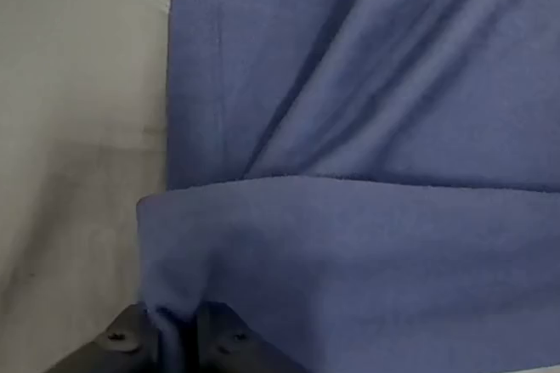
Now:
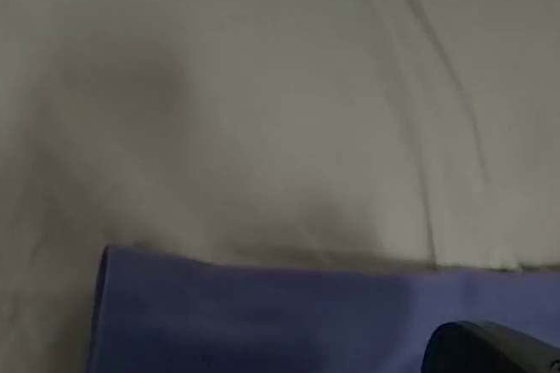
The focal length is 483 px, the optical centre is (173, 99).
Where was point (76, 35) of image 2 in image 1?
out of view
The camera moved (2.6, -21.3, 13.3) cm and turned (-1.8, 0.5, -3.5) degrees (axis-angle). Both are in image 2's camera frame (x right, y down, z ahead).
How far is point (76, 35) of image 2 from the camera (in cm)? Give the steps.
Match in image 1: out of view, so can't triangulate
Estimated depth ≈ 15.7 cm
